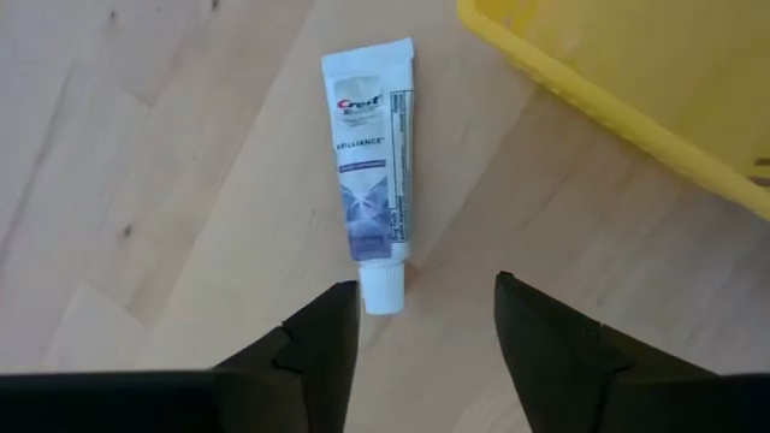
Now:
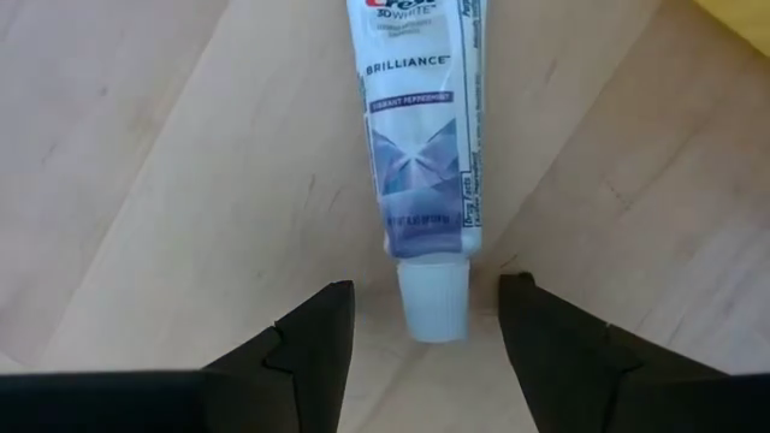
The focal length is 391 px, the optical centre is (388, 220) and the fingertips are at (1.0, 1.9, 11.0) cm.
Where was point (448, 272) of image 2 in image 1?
[388, 270]
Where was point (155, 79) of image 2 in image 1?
[222, 150]
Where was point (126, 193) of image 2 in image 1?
[205, 219]
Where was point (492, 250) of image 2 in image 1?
[429, 256]
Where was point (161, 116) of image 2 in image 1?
[225, 171]
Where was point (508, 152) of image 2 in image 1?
[437, 191]
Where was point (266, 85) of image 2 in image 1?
[286, 154]
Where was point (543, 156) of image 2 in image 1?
[459, 193]
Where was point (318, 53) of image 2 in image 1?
[315, 135]
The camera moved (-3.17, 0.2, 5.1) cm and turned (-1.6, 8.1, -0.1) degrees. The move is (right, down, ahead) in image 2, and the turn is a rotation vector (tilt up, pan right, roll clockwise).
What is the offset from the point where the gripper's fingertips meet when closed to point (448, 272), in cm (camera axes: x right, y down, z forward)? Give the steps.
Same point in image 1: (388, 270)
Lens distortion: small
With the camera's turn undone = (388, 270) rotated by (1.6, -8.1, 0.1) degrees = (332, 259)
Shift in x = 332 − 448 = -116 px
Pixels from centre = 332 − 388 = -56 px
Depth = (focal length × move right − pixels from centre × move ahead) ÷ shift = (391 × (-3.17) − (-56) × 5.1) ÷ (-116) = (-1239.47 − (-285.6)) ÷ (-116) = -953.87 ÷ (-116) = 8.2 cm
Right of the camera = (x − centre x) × depth ÷ focal length = (448 − 388) × 8.2 ÷ 391 = 1.3 cm
Down from the camera = (y − centre y) × depth ÷ focal length = (272 − 220) × 8.2 ÷ 391 = 1.1 cm
From the fingertips = (right, down, depth) − fingertips = (1.3, 1.1, 8.2) − (1.0, 1.9, 11.0) = (0.3, -0.8, -2.8) cm
Would closing now pinch that exact spot? maybe
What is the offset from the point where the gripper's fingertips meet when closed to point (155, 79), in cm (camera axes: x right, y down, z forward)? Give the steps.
Same point in image 1: (222, 150)
Lens distortion: small
With the camera's turn undone = (222, 150) rotated by (1.6, -8.1, 0.1) degrees = (151, 133)
Shift in y = 133 − 79 = 54 px
Pixels from centre = 133 − 220 = -87 px
Depth = (focal length × move down − pixels from centre × move ahead) ÷ shift = (391 × 0.2 − (-87) × 5.1) ÷ 54 = (78.2 − (-443.7)) ÷ 54 = 521.9 ÷ 54 = 9.7 cm
Right of the camera = (x − centre x) × depth ÷ focal length = (155 − 388) × 9.7 ÷ 391 = -5.8 cm
Down from the camera = (y − centre y) × depth ÷ focal length = (79 − 220) × 9.7 ÷ 391 = -3.5 cm
From the fingertips = (right, down, depth) − fingertips = (-5.8, -3.5, 9.7) − (1.0, 1.9, 11.0) = (-6.8, -5.4, -1.3) cm
Would closing now pinch that exact spot? no
